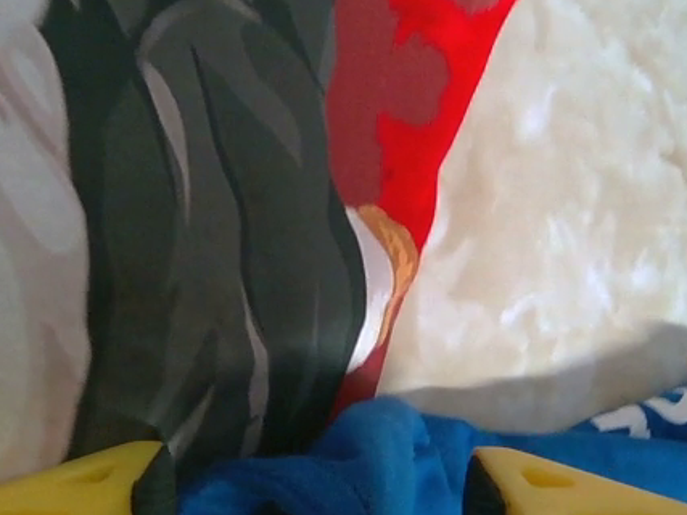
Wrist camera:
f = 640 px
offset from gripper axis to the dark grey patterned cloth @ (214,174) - 2 cm left / 4 cm up.
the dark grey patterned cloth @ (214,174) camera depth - 9 cm.
